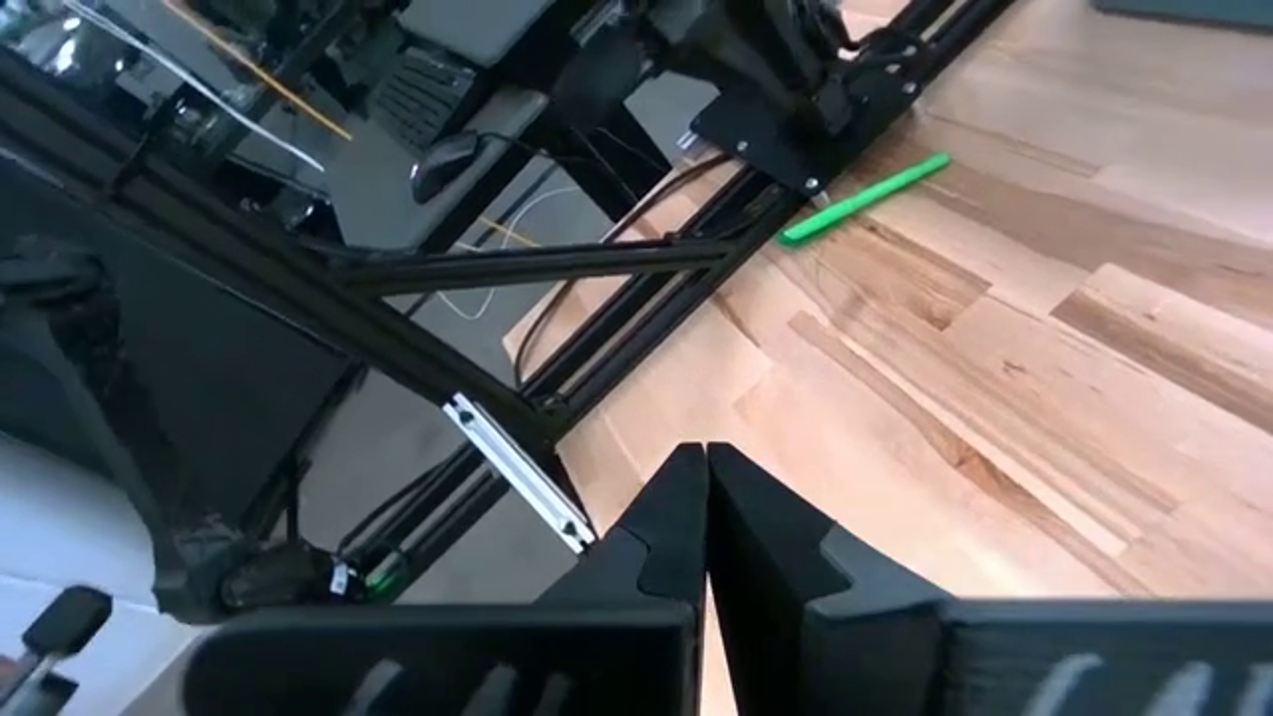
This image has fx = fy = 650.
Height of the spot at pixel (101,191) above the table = 35.2 centimetres
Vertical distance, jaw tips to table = 28.1 centimetres
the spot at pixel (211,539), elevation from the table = 15.6 centimetres
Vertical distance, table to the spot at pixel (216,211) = 30.7 centimetres
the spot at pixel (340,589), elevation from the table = 3.7 centimetres
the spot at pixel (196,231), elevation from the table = 30.8 centimetres
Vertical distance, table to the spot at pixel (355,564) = 2.4 centimetres
